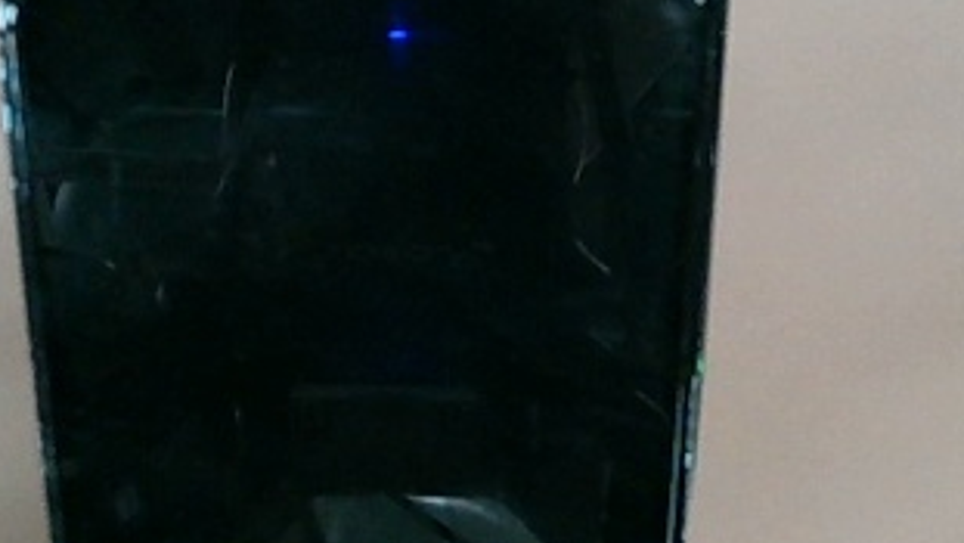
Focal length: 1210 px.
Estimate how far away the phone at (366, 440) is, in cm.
12.7
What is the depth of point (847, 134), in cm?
35.7
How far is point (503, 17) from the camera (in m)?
0.11
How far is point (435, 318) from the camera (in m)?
0.12
